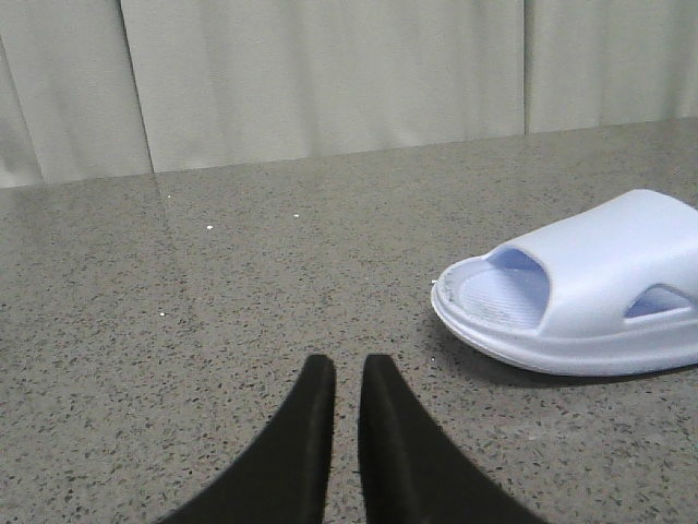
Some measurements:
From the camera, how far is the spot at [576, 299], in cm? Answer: 22.9
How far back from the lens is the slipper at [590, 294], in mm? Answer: 230
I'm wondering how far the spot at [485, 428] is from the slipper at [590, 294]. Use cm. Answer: 7.2
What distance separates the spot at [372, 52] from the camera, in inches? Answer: 23.3
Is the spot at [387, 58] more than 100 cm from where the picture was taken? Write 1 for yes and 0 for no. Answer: 0
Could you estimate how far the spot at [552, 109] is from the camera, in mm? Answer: 634
